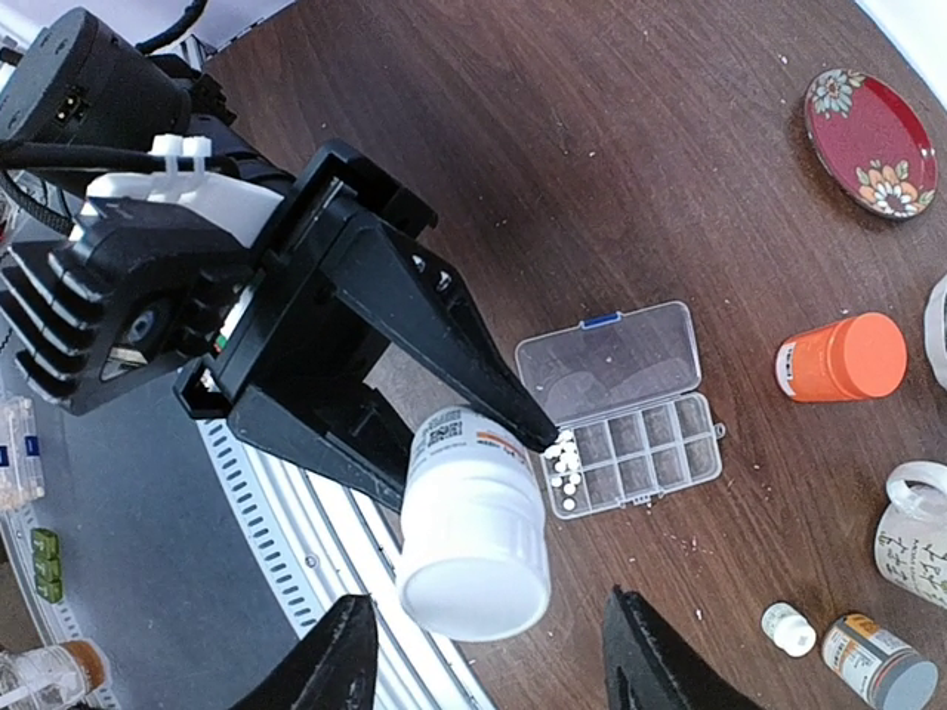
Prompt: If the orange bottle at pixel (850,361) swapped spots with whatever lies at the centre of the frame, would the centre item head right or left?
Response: right

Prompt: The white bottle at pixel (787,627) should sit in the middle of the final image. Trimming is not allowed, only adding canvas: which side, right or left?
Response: right

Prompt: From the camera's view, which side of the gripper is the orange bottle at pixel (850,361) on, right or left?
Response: right

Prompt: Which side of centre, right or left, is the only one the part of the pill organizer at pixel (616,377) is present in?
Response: right

